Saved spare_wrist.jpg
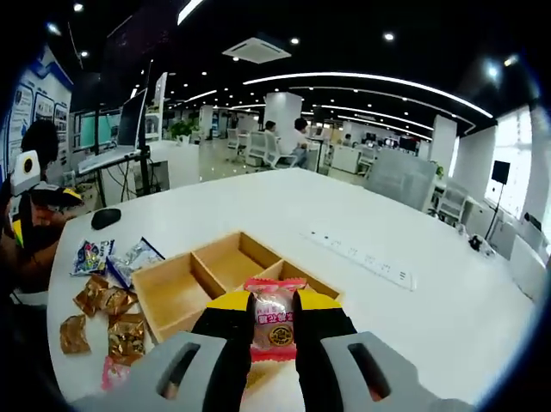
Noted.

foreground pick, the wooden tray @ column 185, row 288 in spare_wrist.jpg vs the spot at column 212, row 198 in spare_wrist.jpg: the wooden tray @ column 185, row 288 in spare_wrist.jpg
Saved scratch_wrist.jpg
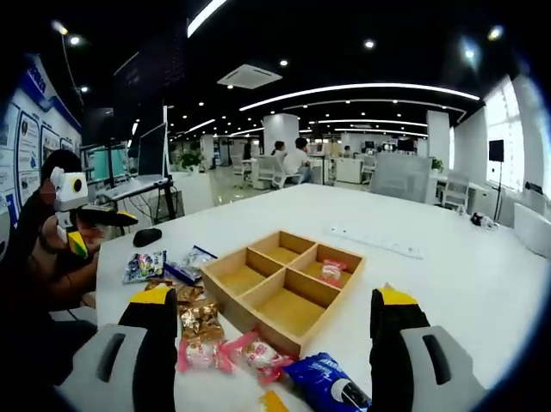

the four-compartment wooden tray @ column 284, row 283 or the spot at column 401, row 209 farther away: the spot at column 401, row 209
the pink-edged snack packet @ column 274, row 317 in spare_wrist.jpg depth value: 9.4 cm
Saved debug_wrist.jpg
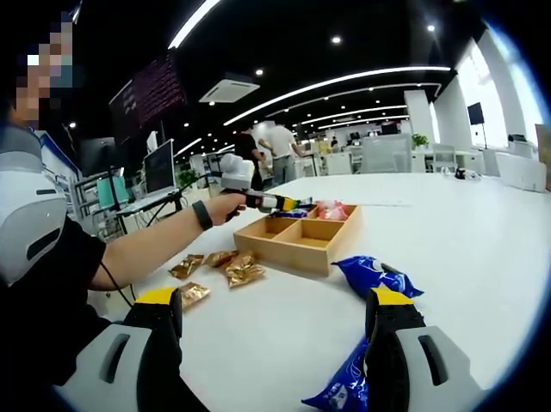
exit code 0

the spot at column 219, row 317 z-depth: 20.3 cm
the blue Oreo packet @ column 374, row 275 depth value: 17.7 cm
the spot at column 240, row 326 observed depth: 18.5 cm
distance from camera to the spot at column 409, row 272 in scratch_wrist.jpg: 28.1 cm
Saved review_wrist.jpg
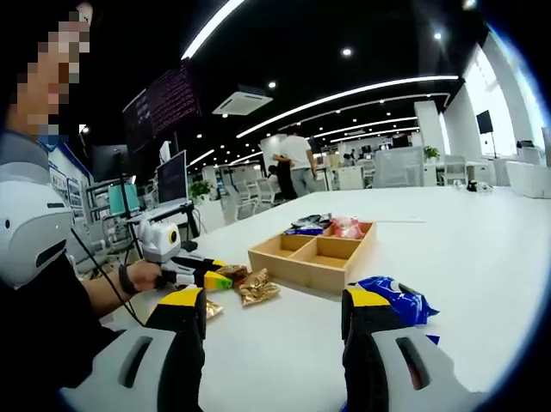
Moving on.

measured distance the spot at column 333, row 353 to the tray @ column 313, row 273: 13.0 cm
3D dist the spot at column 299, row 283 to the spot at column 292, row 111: 471.0 cm
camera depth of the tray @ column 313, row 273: 25.6 cm
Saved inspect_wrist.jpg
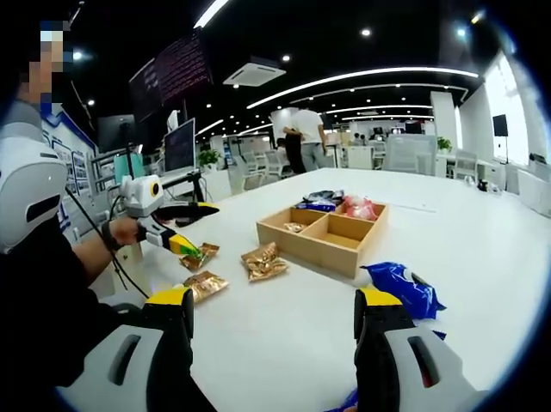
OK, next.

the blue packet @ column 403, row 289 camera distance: 14.9 cm
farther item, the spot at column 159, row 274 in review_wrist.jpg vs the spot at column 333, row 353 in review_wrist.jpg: the spot at column 159, row 274 in review_wrist.jpg
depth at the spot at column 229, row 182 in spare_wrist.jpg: 70.1 cm
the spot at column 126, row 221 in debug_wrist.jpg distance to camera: 129.2 cm
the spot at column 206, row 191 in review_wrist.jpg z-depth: 219.2 cm
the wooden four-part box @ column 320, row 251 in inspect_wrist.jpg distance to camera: 25.6 cm
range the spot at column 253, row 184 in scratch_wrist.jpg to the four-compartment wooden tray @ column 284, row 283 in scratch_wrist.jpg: 396.2 cm
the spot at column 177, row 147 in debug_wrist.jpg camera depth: 499.8 cm
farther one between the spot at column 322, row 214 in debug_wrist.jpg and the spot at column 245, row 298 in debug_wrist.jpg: the spot at column 322, row 214 in debug_wrist.jpg
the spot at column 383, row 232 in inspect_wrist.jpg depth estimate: 32.2 cm
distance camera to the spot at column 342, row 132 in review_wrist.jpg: 534.6 cm
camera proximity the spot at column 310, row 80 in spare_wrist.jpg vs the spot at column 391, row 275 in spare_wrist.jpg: the spot at column 391, row 275 in spare_wrist.jpg
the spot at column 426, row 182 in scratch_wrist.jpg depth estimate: 85.3 cm
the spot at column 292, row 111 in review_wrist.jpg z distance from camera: 416.5 cm
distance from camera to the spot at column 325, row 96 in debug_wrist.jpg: 431.1 cm
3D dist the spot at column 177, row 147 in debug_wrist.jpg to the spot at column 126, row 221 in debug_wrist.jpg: 461.3 cm
